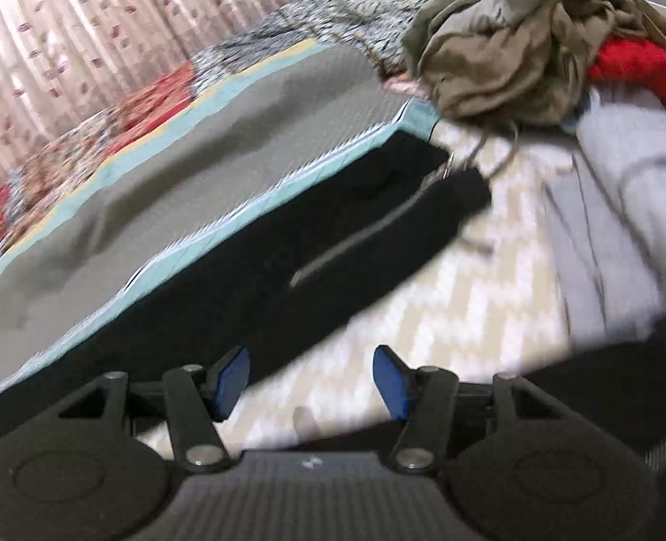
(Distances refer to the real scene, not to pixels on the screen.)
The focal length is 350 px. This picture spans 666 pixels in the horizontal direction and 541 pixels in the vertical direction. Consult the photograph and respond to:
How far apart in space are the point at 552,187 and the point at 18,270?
0.705 meters

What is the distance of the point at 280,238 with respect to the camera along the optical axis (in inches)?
10.69

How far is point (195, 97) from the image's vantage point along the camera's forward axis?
561mm

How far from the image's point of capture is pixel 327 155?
1.143ft

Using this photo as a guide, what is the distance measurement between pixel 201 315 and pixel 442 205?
0.611 ft

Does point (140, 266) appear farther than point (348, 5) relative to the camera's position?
No

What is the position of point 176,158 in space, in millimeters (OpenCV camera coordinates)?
(-210, -152, 434)

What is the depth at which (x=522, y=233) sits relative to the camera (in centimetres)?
17.8

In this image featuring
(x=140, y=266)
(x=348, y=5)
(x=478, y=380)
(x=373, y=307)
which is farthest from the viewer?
(x=348, y=5)

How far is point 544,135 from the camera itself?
24.4 cm

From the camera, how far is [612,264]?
0.442 ft

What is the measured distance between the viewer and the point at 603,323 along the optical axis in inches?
4.79

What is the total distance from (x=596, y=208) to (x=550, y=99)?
0.401ft

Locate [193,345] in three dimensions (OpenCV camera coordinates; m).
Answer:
(-0.097, 0.053, 0.233)

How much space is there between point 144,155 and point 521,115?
0.473 meters

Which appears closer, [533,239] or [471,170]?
[533,239]

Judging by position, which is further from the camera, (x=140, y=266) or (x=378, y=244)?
(x=140, y=266)

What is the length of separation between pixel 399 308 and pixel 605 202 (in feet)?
0.456

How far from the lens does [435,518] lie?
0.042 m

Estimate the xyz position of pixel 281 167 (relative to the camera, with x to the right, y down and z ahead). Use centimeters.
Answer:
(-5.4, -11.1, 37.0)

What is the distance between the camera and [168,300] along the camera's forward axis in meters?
0.272

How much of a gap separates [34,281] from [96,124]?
500 millimetres

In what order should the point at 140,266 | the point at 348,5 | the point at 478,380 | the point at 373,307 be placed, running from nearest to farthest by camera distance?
the point at 478,380 → the point at 373,307 → the point at 140,266 → the point at 348,5
